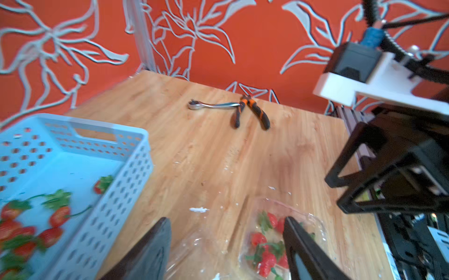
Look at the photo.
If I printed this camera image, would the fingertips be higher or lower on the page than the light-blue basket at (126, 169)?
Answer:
lower
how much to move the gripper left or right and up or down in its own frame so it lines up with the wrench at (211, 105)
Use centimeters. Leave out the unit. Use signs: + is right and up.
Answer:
-4.3, -4.5
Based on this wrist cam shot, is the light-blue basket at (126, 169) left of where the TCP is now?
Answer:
yes
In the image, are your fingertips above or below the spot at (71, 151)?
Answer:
below
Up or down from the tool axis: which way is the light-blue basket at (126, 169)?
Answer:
down
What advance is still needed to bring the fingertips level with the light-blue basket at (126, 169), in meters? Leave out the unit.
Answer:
0.107
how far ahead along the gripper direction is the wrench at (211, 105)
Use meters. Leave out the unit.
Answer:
0.385
